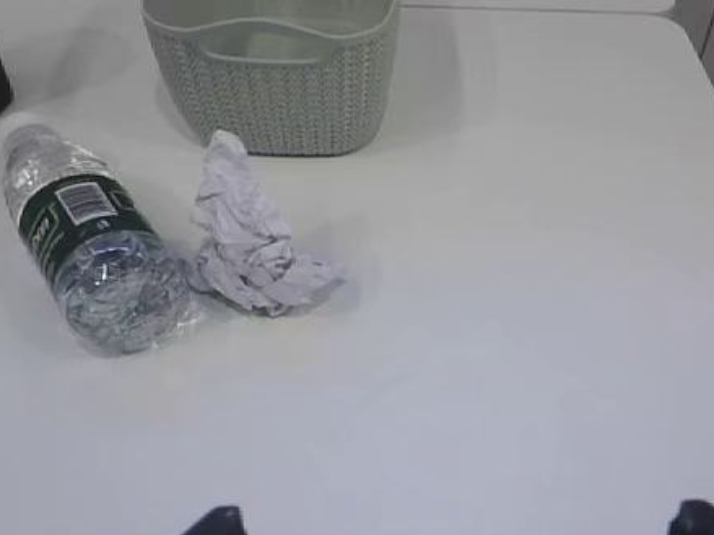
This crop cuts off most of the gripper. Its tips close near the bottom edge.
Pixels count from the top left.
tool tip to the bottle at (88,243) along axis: 281 mm
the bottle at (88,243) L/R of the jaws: Left
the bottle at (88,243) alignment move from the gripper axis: 172 mm left, then 36 mm down
